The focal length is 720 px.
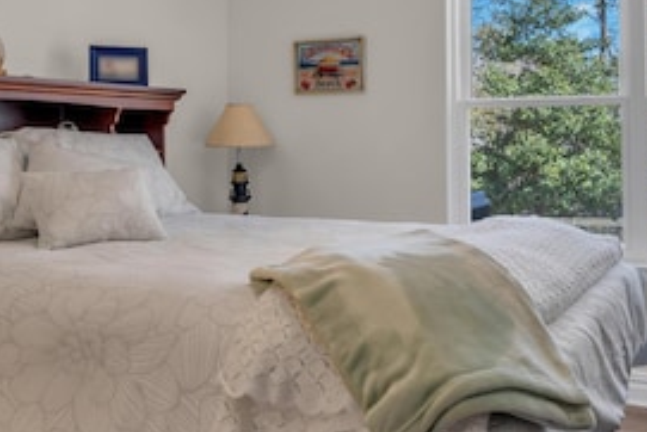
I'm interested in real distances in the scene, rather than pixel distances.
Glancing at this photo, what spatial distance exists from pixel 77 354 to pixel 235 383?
46 cm

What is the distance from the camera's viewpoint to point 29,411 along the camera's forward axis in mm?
1757

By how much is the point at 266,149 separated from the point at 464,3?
1.53 metres

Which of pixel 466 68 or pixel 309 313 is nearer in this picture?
pixel 309 313

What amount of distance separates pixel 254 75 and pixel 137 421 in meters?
3.19

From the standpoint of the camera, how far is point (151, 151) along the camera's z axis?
11.5 ft

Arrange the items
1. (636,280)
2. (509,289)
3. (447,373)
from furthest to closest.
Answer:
(636,280) > (509,289) > (447,373)

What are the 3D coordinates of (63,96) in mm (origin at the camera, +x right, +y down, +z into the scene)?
(-1082, -520, 3188)

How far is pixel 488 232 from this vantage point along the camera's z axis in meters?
2.16

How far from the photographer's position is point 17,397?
1.78 m

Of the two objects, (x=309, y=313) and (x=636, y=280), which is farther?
(x=636, y=280)

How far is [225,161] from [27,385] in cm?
292

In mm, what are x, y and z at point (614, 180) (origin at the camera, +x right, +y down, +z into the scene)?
(1479, -181, 3511)

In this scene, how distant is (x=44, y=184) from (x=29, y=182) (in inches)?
2.5

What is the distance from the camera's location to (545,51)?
3650 mm

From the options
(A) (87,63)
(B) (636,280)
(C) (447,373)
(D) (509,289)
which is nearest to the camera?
(C) (447,373)

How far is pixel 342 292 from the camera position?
1.40m

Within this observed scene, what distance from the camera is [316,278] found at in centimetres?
144

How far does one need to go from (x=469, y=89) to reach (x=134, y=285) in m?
2.63

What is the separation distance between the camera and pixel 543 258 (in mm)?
1935

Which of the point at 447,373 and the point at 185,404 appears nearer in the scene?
the point at 447,373

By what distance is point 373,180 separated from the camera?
417 centimetres

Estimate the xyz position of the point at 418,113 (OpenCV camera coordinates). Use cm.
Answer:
(54, -58, 397)
